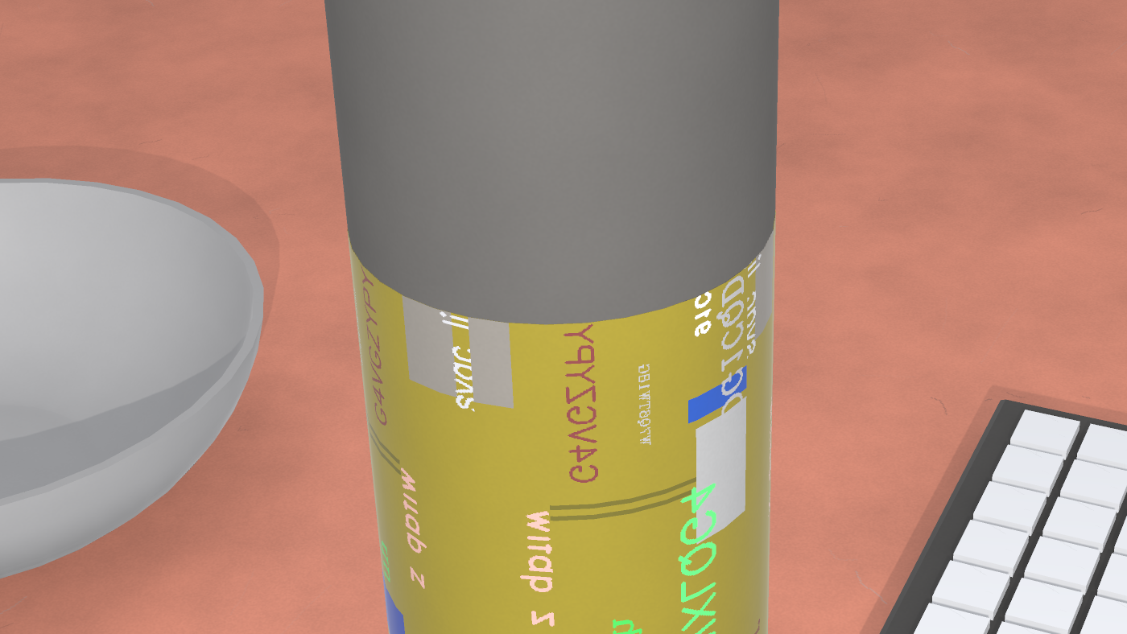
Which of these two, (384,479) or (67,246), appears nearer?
(384,479)

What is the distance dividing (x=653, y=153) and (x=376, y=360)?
81 mm

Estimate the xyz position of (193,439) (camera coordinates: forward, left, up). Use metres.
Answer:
(0.564, 0.099, -0.033)

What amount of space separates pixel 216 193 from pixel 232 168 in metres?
0.020

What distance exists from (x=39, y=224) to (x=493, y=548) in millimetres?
303

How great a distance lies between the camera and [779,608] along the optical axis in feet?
1.855

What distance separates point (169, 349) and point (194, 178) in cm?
15.3

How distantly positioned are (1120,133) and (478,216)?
0.467 meters

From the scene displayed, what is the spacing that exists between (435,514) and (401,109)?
92mm

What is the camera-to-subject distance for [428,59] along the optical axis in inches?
14.80

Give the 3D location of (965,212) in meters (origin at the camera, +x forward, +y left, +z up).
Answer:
(0.747, -0.142, 0.037)

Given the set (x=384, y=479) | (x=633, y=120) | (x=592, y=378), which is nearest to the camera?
(x=633, y=120)

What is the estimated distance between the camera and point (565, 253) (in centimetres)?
39.0

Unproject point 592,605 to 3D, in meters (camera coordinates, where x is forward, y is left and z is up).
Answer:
(0.434, -0.006, -0.059)

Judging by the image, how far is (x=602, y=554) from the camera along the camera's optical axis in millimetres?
427

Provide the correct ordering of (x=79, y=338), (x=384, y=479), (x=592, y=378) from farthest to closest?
(x=79, y=338) > (x=384, y=479) > (x=592, y=378)

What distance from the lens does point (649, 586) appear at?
1.427 feet

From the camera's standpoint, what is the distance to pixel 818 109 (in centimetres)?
82.2

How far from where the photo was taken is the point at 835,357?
67.0cm

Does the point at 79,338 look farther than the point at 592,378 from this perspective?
Yes

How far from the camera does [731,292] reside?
412 millimetres

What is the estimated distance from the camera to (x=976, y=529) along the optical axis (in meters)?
0.564

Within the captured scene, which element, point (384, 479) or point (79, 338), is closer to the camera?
point (384, 479)
